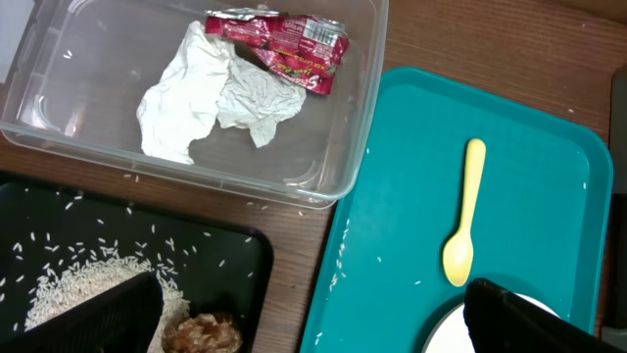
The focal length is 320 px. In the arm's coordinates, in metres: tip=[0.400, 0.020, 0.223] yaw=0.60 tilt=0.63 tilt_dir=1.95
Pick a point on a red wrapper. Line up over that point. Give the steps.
Red wrapper: at (299, 43)
Spot straight below the gripper: (276, 246)
Offset right in the image: about 0.015 m
Offset up in the image: about 0.199 m
Image right, in the arm's axes = (cos(yaw), sin(yaw)) = (cos(0.60), sin(0.60)) = (0.825, 0.565)
Image up, in the arm's axes = (-sin(yaw), cos(yaw)) = (-0.565, 0.825)
Move = offset right * image right + offset up * image up = 0.015 * (0.825, 0.565) + 0.199 * (-0.565, 0.825) = (-0.100, 0.173) m
Goal = tip + move = (0.400, 0.020) + (-0.100, 0.173) = (0.300, 0.193) m
Distance to move = sqrt((-0.100)^2 + 0.173^2) = 0.200 m
Lined up before moving (within 0.02 m)? 0.200 >= 0.02, so no
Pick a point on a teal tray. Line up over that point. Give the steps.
Teal tray: at (543, 202)
Spot straight below the gripper: (276, 246)
Offset right in the image: about 0.304 m
Offset up in the image: about 0.049 m
Image right, in the arm's axes = (cos(yaw), sin(yaw)) = (cos(0.60), sin(0.60)) = (0.825, 0.565)
Image up, in the arm's axes = (-sin(yaw), cos(yaw)) = (-0.565, 0.825)
Move = offset right * image right + offset up * image up = 0.304 * (0.825, 0.565) + 0.049 * (-0.565, 0.825) = (0.223, 0.212) m
Goal = tip + move = (0.400, 0.020) + (0.223, 0.212) = (0.623, 0.232) m
Distance to move = sqrt(0.223^2 + 0.212^2) = 0.308 m
Lined up before moving (within 0.02 m)? 0.308 >= 0.02, so no
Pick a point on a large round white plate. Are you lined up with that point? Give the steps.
Large round white plate: at (447, 334)
Spot straight below the gripper: (276, 246)
Offset right in the image: about 0.171 m
Offset up in the image: about -0.087 m
Image right, in the arm's axes = (cos(yaw), sin(yaw)) = (cos(0.60), sin(0.60)) = (0.825, 0.565)
Image up, in the arm's axes = (-sin(yaw), cos(yaw)) = (-0.565, 0.825)
Move = offset right * image right + offset up * image up = 0.171 * (0.825, 0.565) + (-0.087) * (-0.565, 0.825) = (0.190, 0.025) m
Goal = tip + move = (0.400, 0.020) + (0.190, 0.025) = (0.590, 0.045) m
Distance to move = sqrt(0.190^2 + 0.025^2) = 0.192 m
Lined up (within 0.02 m)? 0.192 >= 0.02, so no
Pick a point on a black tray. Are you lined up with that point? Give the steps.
Black tray: at (218, 288)
Spot straight below the gripper: (276, 246)
Offset right in the image: about -0.054 m
Offset up in the image: about -0.040 m
Image right, in the arm's axes = (cos(yaw), sin(yaw)) = (cos(0.60), sin(0.60)) = (0.825, 0.565)
Image up, in the arm's axes = (-sin(yaw), cos(yaw)) = (-0.565, 0.825)
Move = offset right * image right + offset up * image up = -0.054 * (0.825, 0.565) + (-0.040) * (-0.565, 0.825) = (-0.022, -0.064) m
Goal = tip + move = (0.400, 0.020) + (-0.022, -0.064) = (0.378, -0.044) m
Distance to move = sqrt((-0.022)^2 + (-0.064)^2) = 0.068 m
Lined up (within 0.02 m)? 0.068 >= 0.02, so no
